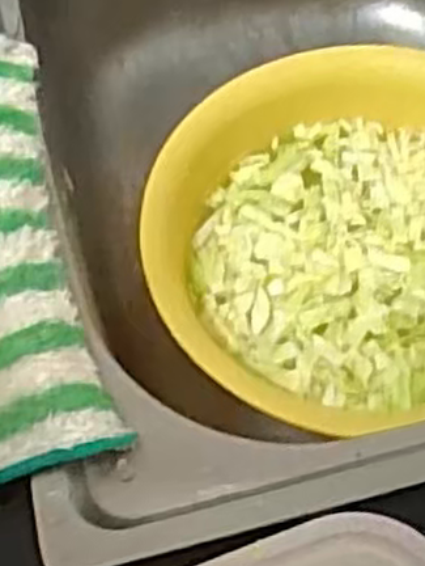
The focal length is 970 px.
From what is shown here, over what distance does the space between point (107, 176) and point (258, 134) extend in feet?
0.39

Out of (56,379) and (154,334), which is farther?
(154,334)

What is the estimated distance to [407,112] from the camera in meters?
0.66

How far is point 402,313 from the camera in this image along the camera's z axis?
0.60m

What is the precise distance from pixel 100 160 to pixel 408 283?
9.39 inches

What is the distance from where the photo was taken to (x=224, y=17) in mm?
793

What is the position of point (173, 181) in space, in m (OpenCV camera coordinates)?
(-0.024, -0.063, 0.615)

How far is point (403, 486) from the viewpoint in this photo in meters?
0.39

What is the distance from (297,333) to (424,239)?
110mm

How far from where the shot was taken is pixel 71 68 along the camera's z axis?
655 mm

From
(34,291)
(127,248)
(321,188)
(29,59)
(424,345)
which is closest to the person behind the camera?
(34,291)

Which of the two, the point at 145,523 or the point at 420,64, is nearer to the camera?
the point at 145,523

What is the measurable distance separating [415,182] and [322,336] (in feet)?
0.43

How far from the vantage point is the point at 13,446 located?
0.40 meters

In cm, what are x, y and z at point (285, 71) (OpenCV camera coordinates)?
(5.0, -14.2, 65.1)

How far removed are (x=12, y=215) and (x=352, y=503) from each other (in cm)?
20.7

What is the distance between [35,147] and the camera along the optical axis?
0.49 meters

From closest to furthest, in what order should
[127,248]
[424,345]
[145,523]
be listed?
[145,523], [424,345], [127,248]

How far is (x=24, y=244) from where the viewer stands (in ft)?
1.49

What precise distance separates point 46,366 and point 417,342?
256 millimetres

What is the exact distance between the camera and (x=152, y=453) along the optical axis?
0.42 metres

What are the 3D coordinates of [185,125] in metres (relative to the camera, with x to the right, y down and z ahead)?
(-0.017, -0.101, 0.629)

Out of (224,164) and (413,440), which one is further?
(224,164)
